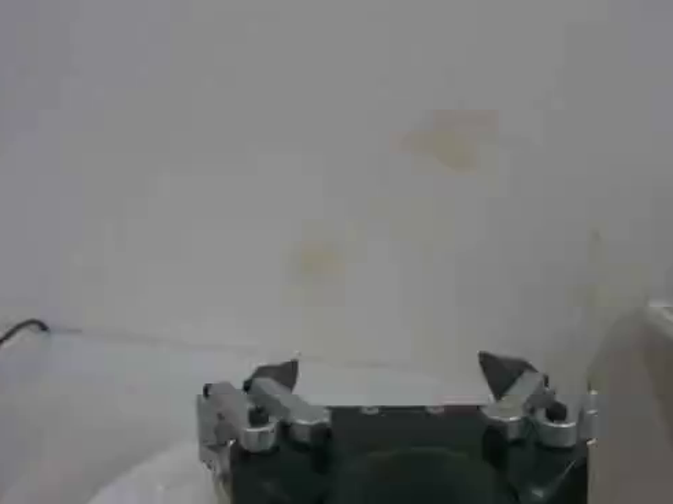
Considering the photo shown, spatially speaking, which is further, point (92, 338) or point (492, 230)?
point (92, 338)

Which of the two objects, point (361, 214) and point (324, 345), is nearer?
point (361, 214)

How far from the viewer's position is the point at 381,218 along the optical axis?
22.31 inches

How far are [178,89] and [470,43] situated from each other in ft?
1.109

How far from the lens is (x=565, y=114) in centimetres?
52.0

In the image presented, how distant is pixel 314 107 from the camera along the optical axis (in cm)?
52.8

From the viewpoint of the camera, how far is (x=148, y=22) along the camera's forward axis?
50.6 cm

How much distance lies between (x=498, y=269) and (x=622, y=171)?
199 millimetres

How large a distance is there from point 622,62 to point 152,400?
0.679m

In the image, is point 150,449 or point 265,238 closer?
point 150,449

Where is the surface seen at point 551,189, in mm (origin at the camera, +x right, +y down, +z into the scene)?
(274, -79, 549)

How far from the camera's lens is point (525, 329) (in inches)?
24.10

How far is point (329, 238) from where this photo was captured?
57.7cm

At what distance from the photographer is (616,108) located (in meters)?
0.517

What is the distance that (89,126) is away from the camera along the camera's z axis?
545 millimetres

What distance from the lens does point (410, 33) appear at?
499 millimetres

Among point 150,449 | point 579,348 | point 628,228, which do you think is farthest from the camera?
point 579,348

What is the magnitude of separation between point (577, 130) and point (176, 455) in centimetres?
56.8

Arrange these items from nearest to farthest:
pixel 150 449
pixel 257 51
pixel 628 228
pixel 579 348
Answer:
pixel 150 449
pixel 257 51
pixel 628 228
pixel 579 348

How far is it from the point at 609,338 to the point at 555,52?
402 millimetres

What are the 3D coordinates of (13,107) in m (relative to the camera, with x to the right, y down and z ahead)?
(-0.372, -0.167, 0.543)

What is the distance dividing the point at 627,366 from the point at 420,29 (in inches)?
21.91

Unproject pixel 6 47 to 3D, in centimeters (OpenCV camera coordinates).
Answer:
(-36.4, -22.6, 52.1)
